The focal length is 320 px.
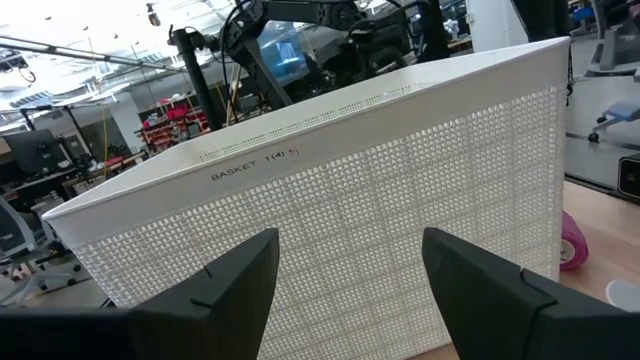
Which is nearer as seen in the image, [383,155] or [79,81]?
[383,155]

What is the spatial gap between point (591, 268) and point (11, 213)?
411.9 cm

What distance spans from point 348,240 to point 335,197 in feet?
0.09

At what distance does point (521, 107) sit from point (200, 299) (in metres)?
0.18

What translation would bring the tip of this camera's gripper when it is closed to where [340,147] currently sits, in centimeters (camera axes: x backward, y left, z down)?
(-4.9, 0.2, -3.6)

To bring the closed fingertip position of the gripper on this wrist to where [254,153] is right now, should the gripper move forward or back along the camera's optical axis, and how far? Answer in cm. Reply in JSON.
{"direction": "forward", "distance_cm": 4.2}

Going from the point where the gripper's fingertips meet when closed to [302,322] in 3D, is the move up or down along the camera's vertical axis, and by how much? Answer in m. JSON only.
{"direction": "down", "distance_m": 0.065}

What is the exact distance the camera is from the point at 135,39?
14.209 ft

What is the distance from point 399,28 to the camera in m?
0.60

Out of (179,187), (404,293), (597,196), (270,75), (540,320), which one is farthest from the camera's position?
(270,75)

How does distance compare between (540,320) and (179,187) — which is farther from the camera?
(179,187)

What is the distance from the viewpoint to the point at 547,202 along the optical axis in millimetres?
198

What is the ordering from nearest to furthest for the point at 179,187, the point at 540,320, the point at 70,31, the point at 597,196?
the point at 540,320 < the point at 179,187 < the point at 597,196 < the point at 70,31

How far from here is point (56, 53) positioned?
4111mm

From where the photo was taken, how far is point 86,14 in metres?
4.07

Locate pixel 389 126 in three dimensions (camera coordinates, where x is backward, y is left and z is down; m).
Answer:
(-0.161, -0.033, -0.028)

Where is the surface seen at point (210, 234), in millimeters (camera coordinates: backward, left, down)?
(-163, 57, 26)

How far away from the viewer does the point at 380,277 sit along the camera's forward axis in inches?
7.66

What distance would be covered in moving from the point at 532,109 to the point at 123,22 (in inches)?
209.27

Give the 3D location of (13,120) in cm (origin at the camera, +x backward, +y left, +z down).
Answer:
(-418.6, 404.1, -81.6)

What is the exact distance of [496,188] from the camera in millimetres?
186

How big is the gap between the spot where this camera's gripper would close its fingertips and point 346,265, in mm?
82

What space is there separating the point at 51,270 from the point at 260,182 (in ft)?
14.80

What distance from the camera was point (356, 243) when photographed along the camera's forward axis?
18.2cm

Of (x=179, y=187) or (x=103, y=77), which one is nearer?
(x=179, y=187)

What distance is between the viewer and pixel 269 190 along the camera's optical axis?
0.16 m

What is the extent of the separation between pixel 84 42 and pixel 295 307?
212.42 inches
